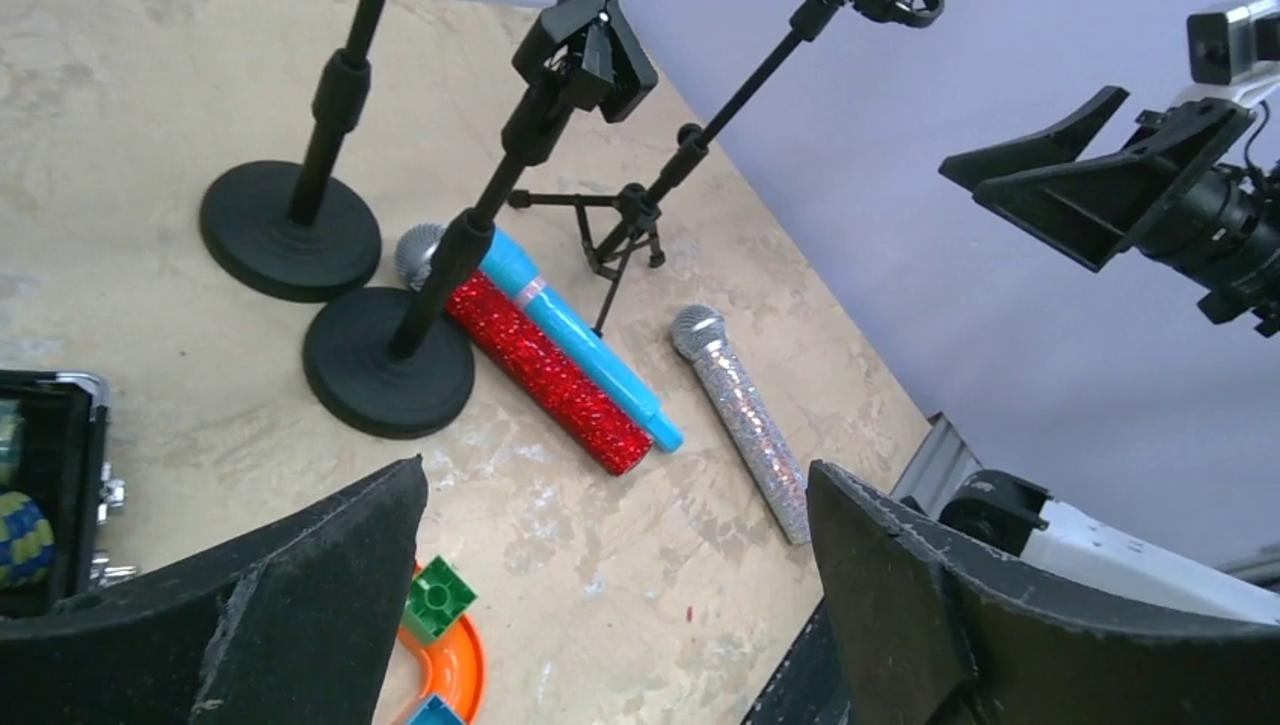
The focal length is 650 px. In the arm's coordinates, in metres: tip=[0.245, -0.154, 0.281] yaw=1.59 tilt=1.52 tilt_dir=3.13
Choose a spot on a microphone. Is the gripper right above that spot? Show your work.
Microphone: at (699, 336)
Going straight down, the gripper lands at: (337, 695)
Gap right in the picture ≈ 0.217 m
Gap up in the picture ≈ 0.315 m
Picture right, in the arm's axes = (cos(yaw), sin(yaw)) = (cos(1.59), sin(1.59)) = (-0.019, 1.000)
Picture up, in the arm's axes = (-sin(yaw), cos(yaw)) = (-1.000, -0.019)
Move = gap right * picture right + gap up * picture up = 0.217 * (-0.019, 1.000) + 0.315 * (-1.000, -0.019) = (-0.319, 0.211) m
Target = tip + move = (0.245, -0.154) + (-0.319, 0.211) = (-0.074, 0.057) m
Distance to move = sqrt((-0.319)^2 + 0.211^2) = 0.382 m
Lined up (within 0.02 m)? 0.382 >= 0.02, so no
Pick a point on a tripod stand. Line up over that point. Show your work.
Tripod stand: at (633, 234)
Going straight down, the gripper lands at: (337, 695)
Gap right in the picture ≈ 0.119 m
Gap up in the picture ≈ 0.346 m
Picture right, in the arm's axes = (cos(yaw), sin(yaw)) = (cos(1.59), sin(1.59)) = (-0.019, 1.000)
Picture up, in the arm's axes = (-sin(yaw), cos(yaw)) = (-1.000, -0.019)
Move = gap right * picture right + gap up * picture up = 0.119 * (-0.019, 1.000) + 0.346 * (-1.000, -0.019) = (-0.348, 0.112) m
Target = tip + move = (0.245, -0.154) + (-0.348, 0.112) = (-0.103, -0.042) m
Distance to move = sqrt((-0.348)^2 + 0.112^2) = 0.366 m
Already lined up (within 0.02 m)? 0.366 >= 0.02, so no
